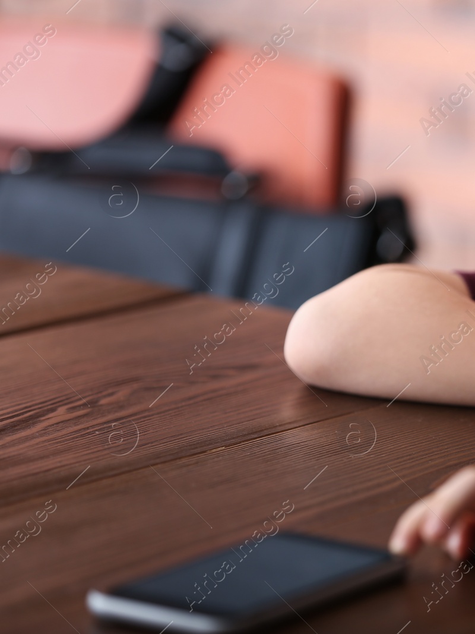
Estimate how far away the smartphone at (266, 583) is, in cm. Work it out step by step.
Edge pixels: (88, 607), (404, 562)
True size across the view ≈ 13.6 cm
Apparent size = √((404 - 88)² + (607 - 562)²) = 319 px
Focal length ≈ 2470 px
Distance from the camera = focal length × true size / apparent size = 2470 × 13.6 / 319 = 105.3 cm
